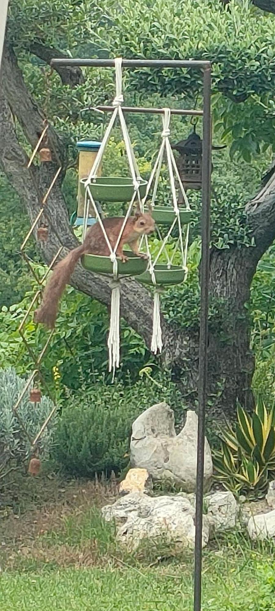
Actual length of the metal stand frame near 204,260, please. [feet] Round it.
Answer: 5 ft
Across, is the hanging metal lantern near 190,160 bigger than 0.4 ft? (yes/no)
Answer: Yes
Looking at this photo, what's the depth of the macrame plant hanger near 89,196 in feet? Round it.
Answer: 12 ft
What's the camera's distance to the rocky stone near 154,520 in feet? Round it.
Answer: 16 ft
